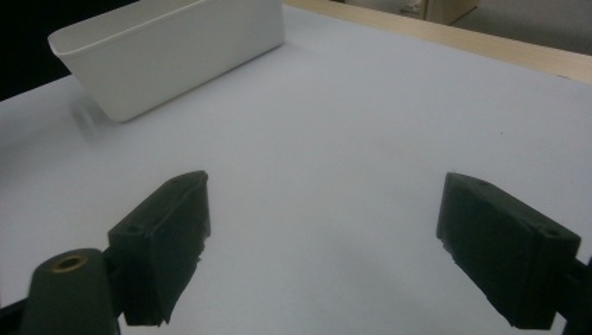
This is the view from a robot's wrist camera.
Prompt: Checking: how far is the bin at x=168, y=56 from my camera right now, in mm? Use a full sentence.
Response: In this image, the depth of the bin at x=168, y=56 is roughly 351 mm.

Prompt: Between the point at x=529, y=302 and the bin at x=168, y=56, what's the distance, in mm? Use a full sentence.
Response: Going straight from the point at x=529, y=302 to the bin at x=168, y=56 covers 383 mm.

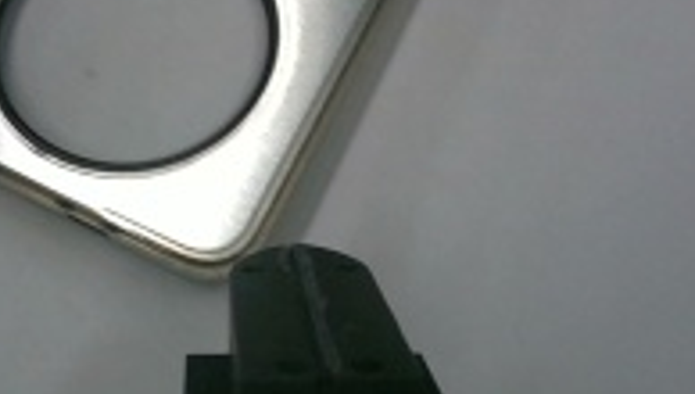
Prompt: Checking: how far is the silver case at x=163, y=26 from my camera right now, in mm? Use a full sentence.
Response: In this image, the depth of the silver case at x=163, y=26 is roughly 144 mm.

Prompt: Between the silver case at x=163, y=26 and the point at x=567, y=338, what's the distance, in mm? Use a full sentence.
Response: Going straight from the silver case at x=163, y=26 to the point at x=567, y=338 covers 90 mm.

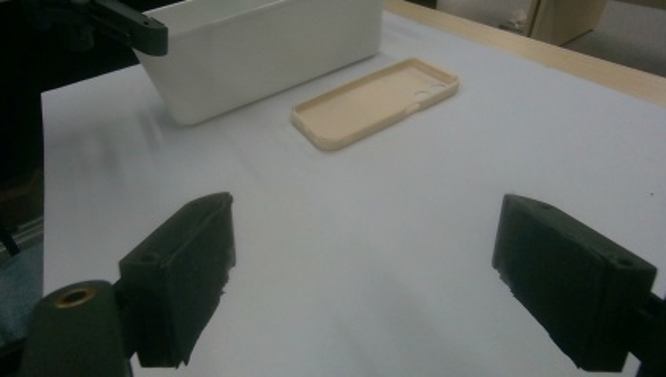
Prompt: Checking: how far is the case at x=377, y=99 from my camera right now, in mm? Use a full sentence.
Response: In this image, the depth of the case at x=377, y=99 is roughly 358 mm.

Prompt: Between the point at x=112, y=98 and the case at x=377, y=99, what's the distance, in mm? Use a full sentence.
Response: Going straight from the point at x=112, y=98 to the case at x=377, y=99 covers 334 mm.

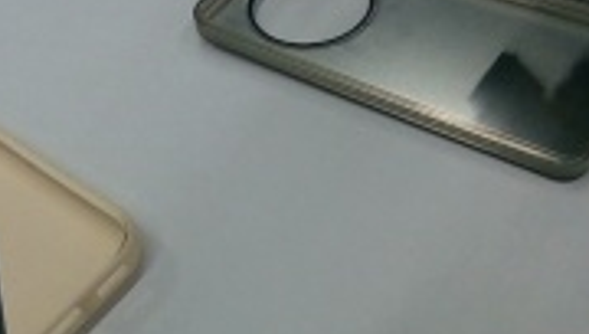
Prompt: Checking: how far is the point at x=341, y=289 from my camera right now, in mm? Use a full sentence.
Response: In this image, the depth of the point at x=341, y=289 is roughly 220 mm.

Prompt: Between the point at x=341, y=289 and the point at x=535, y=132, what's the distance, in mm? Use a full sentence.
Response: Going straight from the point at x=341, y=289 to the point at x=535, y=132 covers 90 mm.

